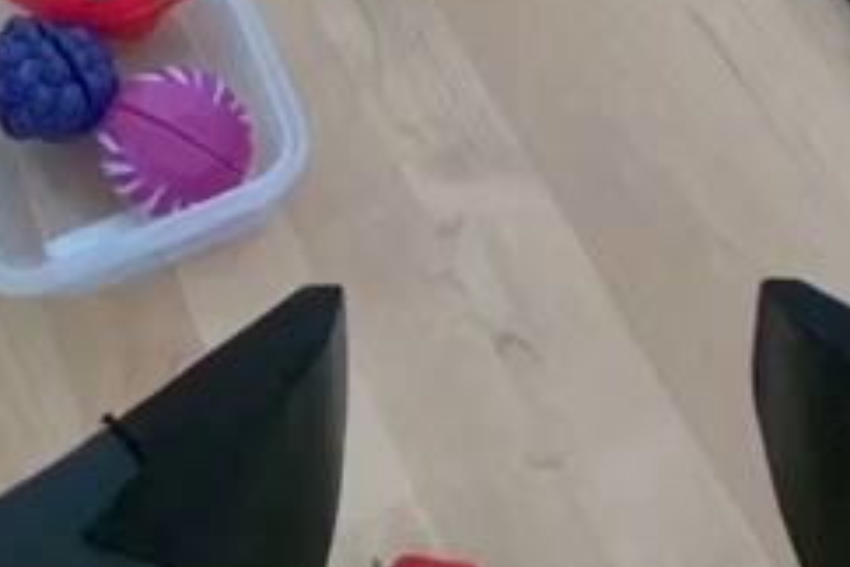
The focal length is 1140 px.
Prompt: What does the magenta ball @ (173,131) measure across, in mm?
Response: around 51 mm

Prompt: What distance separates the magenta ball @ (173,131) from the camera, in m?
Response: around 0.395 m

